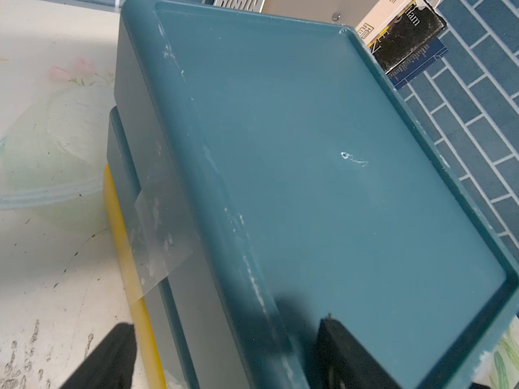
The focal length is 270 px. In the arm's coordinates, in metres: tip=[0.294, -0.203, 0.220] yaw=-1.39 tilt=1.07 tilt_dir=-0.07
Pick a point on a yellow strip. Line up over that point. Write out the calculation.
Yellow strip: pixel (145, 340)
Spot straight below the gripper: (226, 324)
Error right in the image ≈ 0.006 m, after correcting for the viewing angle (in raw pixels, the point is left of the landing spot)
Error up in the image ≈ -0.001 m
Image right, in the arm's axes = (cos(yaw), sin(yaw)) = (cos(-1.39), sin(-1.39)) = (0.180, -0.984)
Image up, in the arm's axes = (-sin(yaw), cos(yaw)) = (0.984, 0.180)
Move = error right × image right + error up × image up = 0.006 × (0.180, -0.984) + (-0.001) × (0.984, 0.180) = (0.000, -0.006) m
New position = tip + move = (0.294, -0.203) + (0.000, -0.006) = (0.294, -0.209) m
Length of the move = √(0.000² + (-0.006)²) = 0.006 m
Lined up before the move (within 0.02 m)? 0.006 < 0.02, so yes
